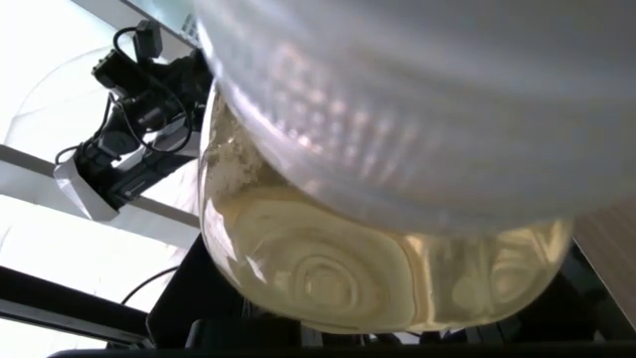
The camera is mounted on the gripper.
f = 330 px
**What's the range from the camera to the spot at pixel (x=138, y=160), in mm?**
591 mm

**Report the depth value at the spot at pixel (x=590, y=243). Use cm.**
34.8 cm

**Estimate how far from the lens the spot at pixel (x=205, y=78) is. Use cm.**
51.1 cm

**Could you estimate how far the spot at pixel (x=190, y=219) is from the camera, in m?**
2.047 m

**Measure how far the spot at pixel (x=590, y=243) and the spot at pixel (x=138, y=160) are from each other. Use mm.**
673 mm

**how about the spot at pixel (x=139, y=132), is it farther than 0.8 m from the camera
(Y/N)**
N

